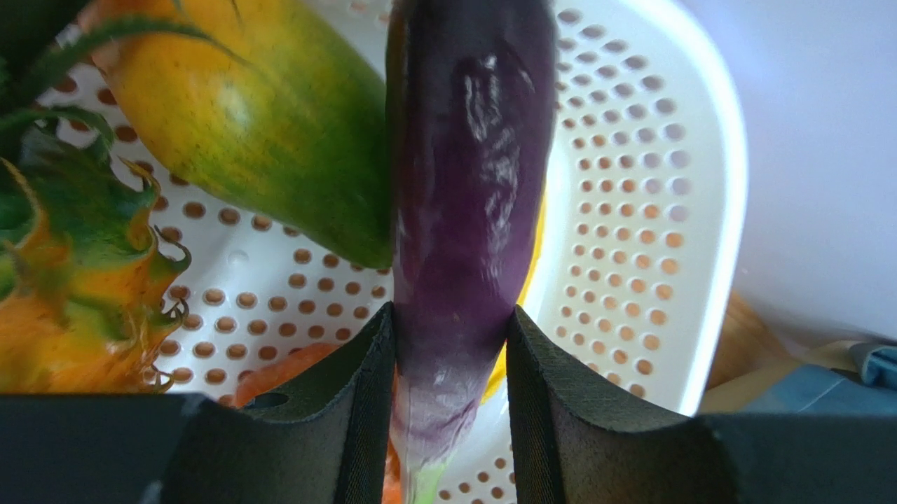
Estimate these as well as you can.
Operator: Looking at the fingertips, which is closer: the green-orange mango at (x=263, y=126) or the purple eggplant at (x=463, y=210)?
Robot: The purple eggplant
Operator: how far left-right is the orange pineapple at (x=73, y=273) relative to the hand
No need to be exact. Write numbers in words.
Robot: Left seventy-seven millimetres
